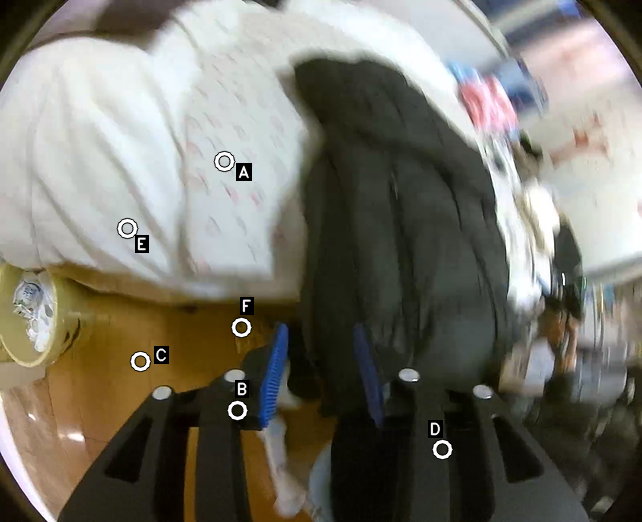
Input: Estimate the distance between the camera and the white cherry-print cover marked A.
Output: 21.7 cm.
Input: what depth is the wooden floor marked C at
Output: 50.6 cm.
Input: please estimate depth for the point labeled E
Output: 18.7 cm.
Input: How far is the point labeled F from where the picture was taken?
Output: 63.6 cm.
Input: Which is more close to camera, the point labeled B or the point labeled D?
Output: The point labeled D.
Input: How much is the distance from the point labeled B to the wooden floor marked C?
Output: 67.3 cm.
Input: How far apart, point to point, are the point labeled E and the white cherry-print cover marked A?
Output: 12.0 cm.
